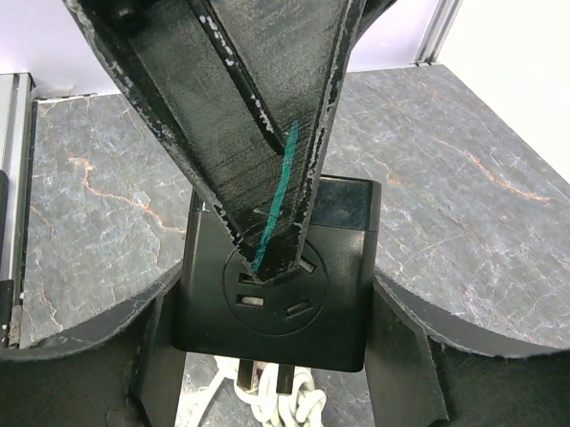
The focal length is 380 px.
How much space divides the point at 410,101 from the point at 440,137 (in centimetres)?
9.1

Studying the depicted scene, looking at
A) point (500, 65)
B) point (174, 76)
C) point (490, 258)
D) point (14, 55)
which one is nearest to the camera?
point (174, 76)

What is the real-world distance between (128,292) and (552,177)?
1.935ft

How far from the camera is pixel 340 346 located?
11.0 cm

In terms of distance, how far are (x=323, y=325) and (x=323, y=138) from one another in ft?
0.177

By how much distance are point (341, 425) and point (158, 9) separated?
0.329 metres

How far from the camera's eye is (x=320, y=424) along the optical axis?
0.271 m

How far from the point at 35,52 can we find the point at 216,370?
1.731ft

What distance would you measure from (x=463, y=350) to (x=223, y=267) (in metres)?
0.069

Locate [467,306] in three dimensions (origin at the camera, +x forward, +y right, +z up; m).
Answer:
(0.396, 0.194, -0.099)

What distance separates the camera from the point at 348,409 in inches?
12.51

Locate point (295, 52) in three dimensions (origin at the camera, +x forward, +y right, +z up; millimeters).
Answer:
(85, 2, 37)

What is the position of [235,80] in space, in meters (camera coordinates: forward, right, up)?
(0.085, -0.011, 0.030)

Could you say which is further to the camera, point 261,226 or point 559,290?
point 559,290

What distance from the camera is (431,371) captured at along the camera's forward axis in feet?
0.229

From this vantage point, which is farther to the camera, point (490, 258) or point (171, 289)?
point (490, 258)

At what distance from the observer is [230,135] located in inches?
3.55

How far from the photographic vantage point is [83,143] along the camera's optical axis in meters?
0.479

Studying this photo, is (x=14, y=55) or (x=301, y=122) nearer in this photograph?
(x=301, y=122)

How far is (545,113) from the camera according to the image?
0.582m

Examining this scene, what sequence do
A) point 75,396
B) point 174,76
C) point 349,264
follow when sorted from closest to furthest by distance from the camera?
1. point 75,396
2. point 174,76
3. point 349,264

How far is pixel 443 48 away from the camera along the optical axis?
750mm

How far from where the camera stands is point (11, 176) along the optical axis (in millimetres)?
428
